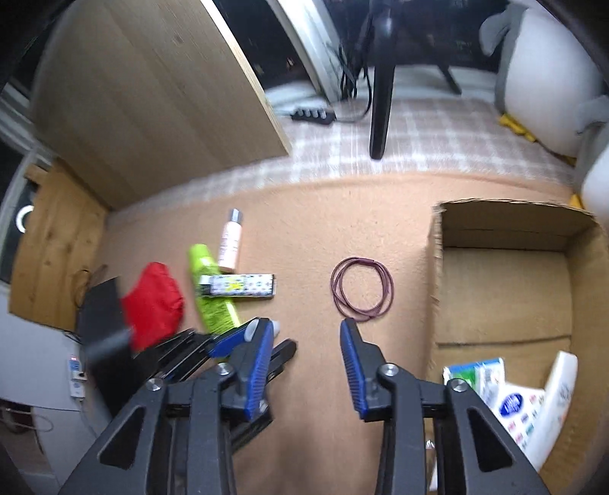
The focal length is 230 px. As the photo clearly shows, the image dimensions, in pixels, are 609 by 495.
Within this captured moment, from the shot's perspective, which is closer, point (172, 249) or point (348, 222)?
point (348, 222)

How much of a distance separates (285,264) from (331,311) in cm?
6.6

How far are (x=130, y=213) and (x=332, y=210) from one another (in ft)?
1.637

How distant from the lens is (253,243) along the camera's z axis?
25.4 centimetres

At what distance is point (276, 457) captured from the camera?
0.172m

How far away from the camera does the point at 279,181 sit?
273mm

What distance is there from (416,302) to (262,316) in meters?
0.142

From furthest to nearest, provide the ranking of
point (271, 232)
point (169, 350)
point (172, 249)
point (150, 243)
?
point (150, 243), point (172, 249), point (271, 232), point (169, 350)

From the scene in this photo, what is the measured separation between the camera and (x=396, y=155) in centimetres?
22.6

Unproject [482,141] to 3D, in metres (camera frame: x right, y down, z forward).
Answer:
(0.207, -0.144, 0.190)

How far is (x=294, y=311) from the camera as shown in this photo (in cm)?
21.2

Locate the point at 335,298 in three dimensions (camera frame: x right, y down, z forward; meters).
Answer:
(0.026, 0.030, 0.201)

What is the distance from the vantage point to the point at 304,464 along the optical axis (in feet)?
0.528

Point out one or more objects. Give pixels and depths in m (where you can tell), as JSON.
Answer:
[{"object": "hair ties", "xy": [362, 294]}, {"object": "cardboard box", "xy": [495, 297], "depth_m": 0.144}]

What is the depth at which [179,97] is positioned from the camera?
20.7 cm

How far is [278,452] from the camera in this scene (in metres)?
0.173

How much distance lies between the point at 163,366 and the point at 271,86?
0.426 metres
